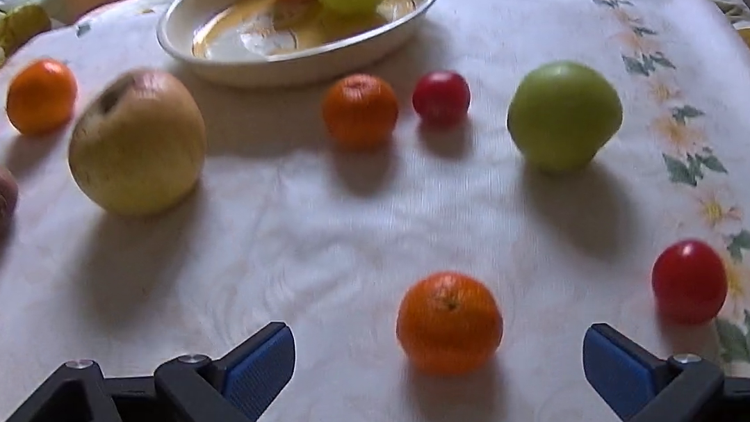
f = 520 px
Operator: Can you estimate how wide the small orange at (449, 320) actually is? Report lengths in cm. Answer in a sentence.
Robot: The real-world width of the small orange at (449, 320) is close to 3.5 centimetres.
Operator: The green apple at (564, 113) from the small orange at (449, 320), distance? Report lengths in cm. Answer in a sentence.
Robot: A straight line from the green apple at (564, 113) to the small orange at (449, 320) would be 10.5 centimetres long.
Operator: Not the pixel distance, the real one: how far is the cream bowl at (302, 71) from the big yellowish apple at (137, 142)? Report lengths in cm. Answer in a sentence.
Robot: The straight-line distance between the cream bowl at (302, 71) and the big yellowish apple at (137, 142) is 10.6 centimetres.
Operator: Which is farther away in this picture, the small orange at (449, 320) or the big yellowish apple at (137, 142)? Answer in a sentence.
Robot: Checking the small orange at (449, 320) against the big yellowish apple at (137, 142), the farther from the camera turns out to be the big yellowish apple.
